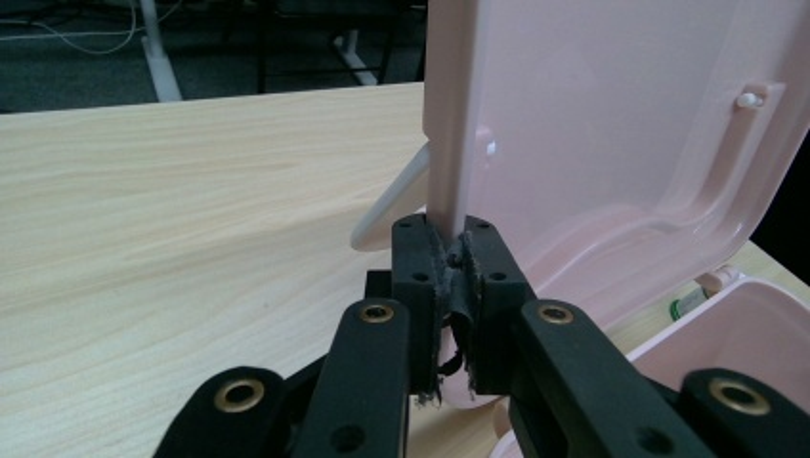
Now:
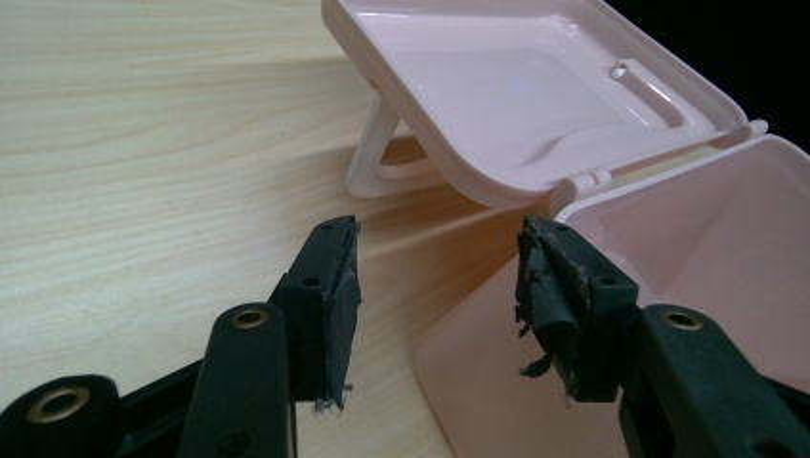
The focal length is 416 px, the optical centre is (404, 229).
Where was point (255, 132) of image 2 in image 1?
[239, 307]
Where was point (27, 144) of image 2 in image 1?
[23, 357]
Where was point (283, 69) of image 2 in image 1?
[269, 235]
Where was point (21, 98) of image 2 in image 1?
[25, 309]
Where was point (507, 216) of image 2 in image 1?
hidden
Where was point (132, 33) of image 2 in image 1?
[132, 224]
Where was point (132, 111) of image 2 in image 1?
[124, 305]
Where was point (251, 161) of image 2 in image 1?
[234, 340]
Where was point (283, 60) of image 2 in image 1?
[269, 226]
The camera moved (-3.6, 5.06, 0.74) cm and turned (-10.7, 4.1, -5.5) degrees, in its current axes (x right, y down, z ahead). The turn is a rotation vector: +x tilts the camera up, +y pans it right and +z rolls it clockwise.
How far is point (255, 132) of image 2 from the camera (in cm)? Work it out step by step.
Same point in image 1: (239, 307)
Lens distortion: small
Without the rotation = (239, 307) rotated by (10.7, -4.1, 5.5) degrees = (203, 212)
Parallax in y = 212 - 132 = 80 px
Pixels from centre = 212 - 229 = -17 px
Depth = (focal length · move down - pixels from centre · move ahead) / parallax = (416 · 5.06 - (-17) · 0.74) / 80 = (2104.96 - (-12.58)) / 80 = 2117.54 / 80 = 26.5 cm
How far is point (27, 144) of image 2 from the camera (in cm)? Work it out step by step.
Same point in image 1: (23, 357)
Lens distortion: small
Without the rotation = (23, 357) rotated by (10.7, -4.1, 5.5) degrees = (-29, 242)
Parallax in y = 242 - 144 = 98 px
Pixels from centre = 242 - 229 = 13 px
Depth = (focal length · move down - pixels from centre · move ahead) / parallax = (416 · 5.06 - 13 · 0.74) / 98 = (2104.96 - 9.62) / 98 = 2095.34 / 98 = 21.4 cm
